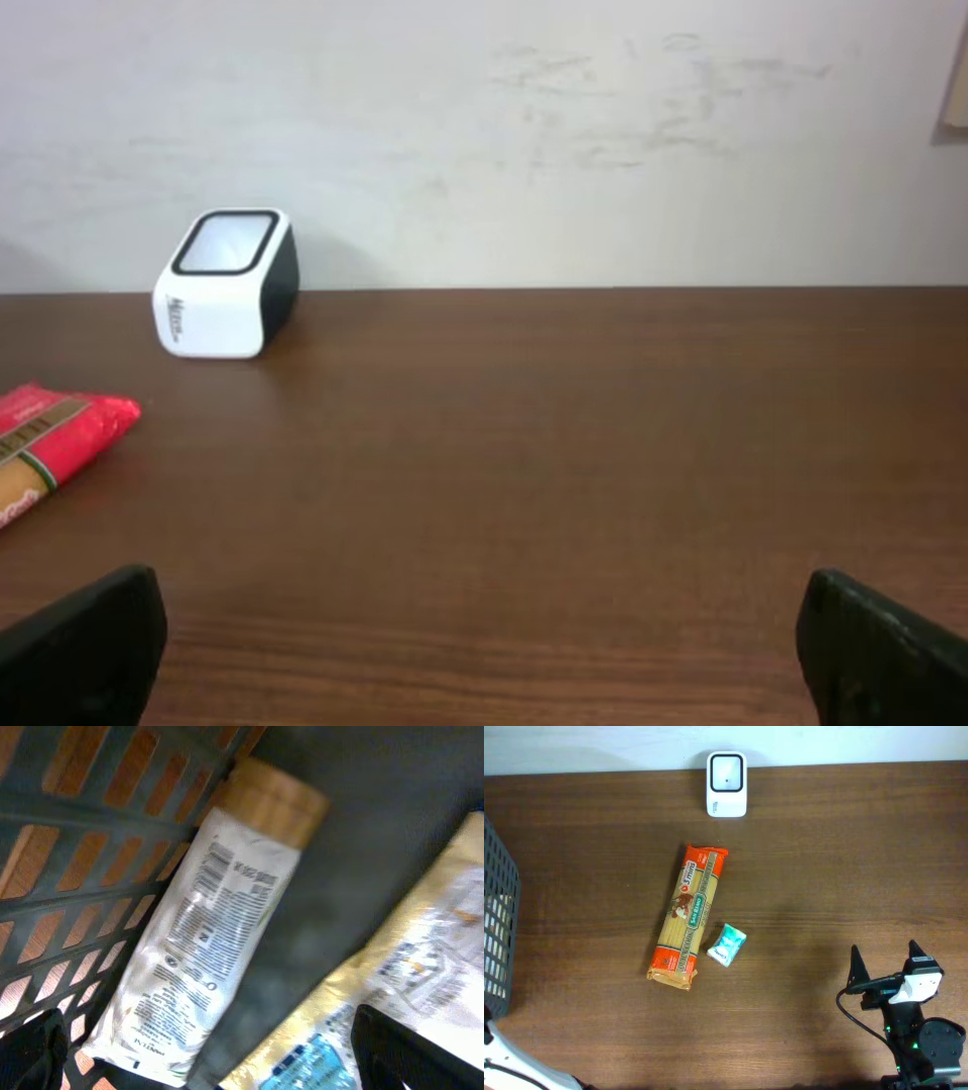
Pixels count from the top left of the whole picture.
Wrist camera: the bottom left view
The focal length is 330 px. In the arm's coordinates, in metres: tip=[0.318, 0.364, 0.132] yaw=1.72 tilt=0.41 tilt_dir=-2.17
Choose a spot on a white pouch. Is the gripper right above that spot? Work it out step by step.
White pouch: pixel (210, 938)
Spot straight below the gripper: (254, 952)
Offset right in the picture ≈ -0.021 m
Offset up in the picture ≈ 0.007 m
Picture right, in the arm's axes = (cos(yaw), sin(yaw)) = (cos(1.72), sin(1.72)) = (-0.149, 0.989)
Picture up, in the arm's axes = (-sin(yaw), cos(yaw)) = (-0.989, -0.149)
Move = offset right · picture right + offset up · picture up = -0.021 · (-0.149, 0.989) + 0.007 · (-0.989, -0.149) = (-0.004, -0.022) m
Goal = tip + move = (0.318, 0.364) + (-0.004, -0.022) = (0.314, 0.342) m
Distance to move = √((-0.004)² + (-0.022)²) = 0.022 m
Lined up (within 0.02 m)? 0.022 ≥ 0.02, so no
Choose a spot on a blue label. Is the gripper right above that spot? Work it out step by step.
Blue label: pixel (316, 1066)
Spot straight below the gripper: (254, 952)
Offset right in the picture ≈ 0.034 m
Offset up in the picture ≈ -0.071 m
Picture right, in the arm's axes = (cos(yaw), sin(yaw)) = (cos(1.72), sin(1.72)) = (-0.149, 0.989)
Picture up, in the arm's axes = (-sin(yaw), cos(yaw)) = (-0.989, -0.149)
Move = offset right · picture right + offset up · picture up = 0.034 · (-0.149, 0.989) + (-0.071) · (-0.989, -0.149) = (0.065, 0.044) m
Goal = tip + move = (0.318, 0.364) + (0.065, 0.044) = (0.383, 0.408) m
Distance to move = √(0.065² + 0.044²) = 0.078 m
Lined up (within 0.02 m)? 0.078 ≥ 0.02, so no
